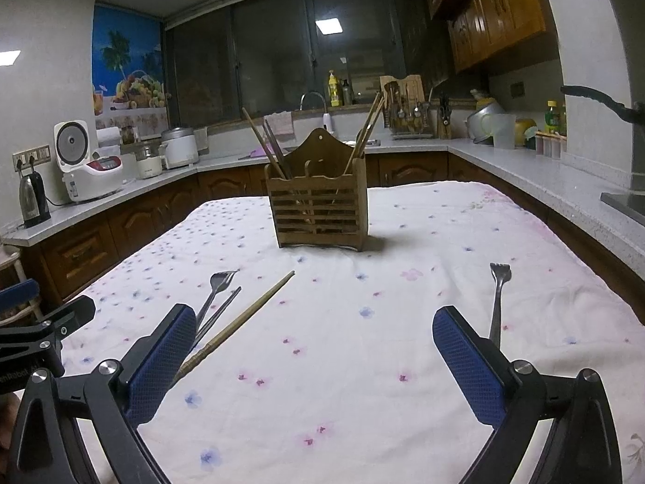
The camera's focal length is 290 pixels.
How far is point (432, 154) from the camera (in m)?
1.312
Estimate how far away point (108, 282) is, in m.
0.397
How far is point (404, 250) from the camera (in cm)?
40.8
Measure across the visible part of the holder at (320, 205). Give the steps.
True span ≈ 18.9 cm
Opposite edges: (314, 131), (318, 245)
Apparent span = √((318 - 314)² + (245 - 131)²) = 114 px
